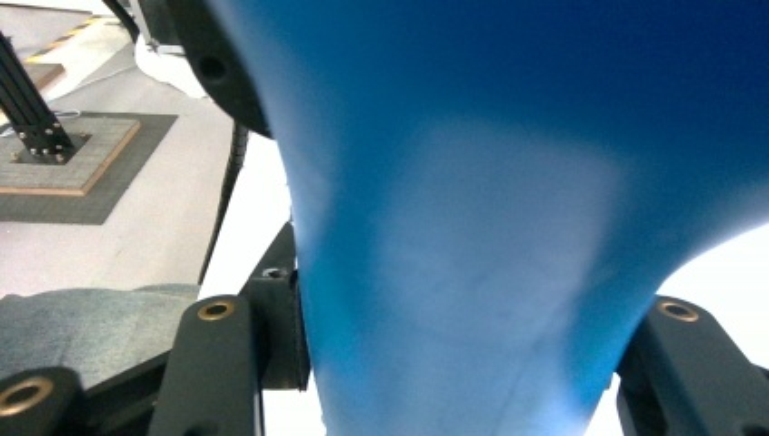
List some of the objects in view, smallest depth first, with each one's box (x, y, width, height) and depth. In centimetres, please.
- gray fabric: [0, 285, 200, 104]; 31.8 cm
- gray mat: [0, 113, 178, 112]; 119.5 cm
- black metal post: [0, 33, 74, 131]; 127.6 cm

